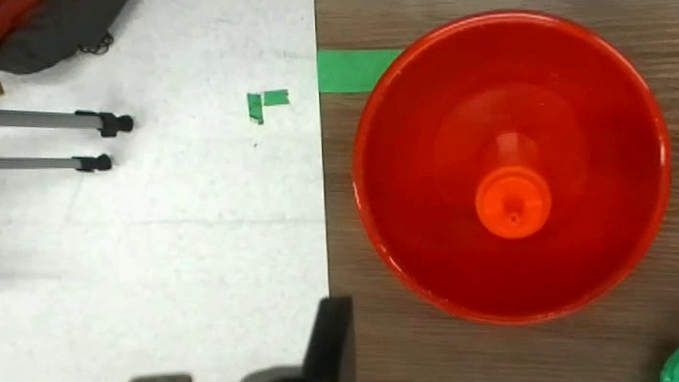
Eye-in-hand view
Operator: Which of the spot at pixel x=498, y=340 and the spot at pixel x=408, y=73 is the camera farther from?
Robot: the spot at pixel x=498, y=340
Operator: The spot at pixel x=184, y=343 is how far from the camera?
Robot: Estimated at 1.384 m.
Operator: Estimate depth: the spot at pixel x=291, y=378.
Robot: It's roughly 0.118 m from the lens.
